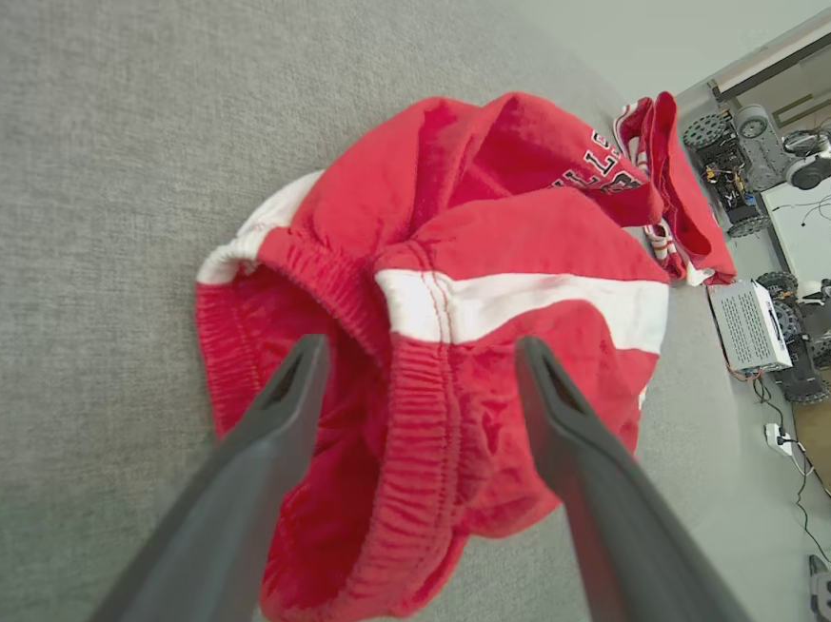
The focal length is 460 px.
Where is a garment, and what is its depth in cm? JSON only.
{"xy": [683, 233], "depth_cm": 42.2}
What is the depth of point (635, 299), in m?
0.211
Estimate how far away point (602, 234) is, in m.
0.204
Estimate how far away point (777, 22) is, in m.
0.841
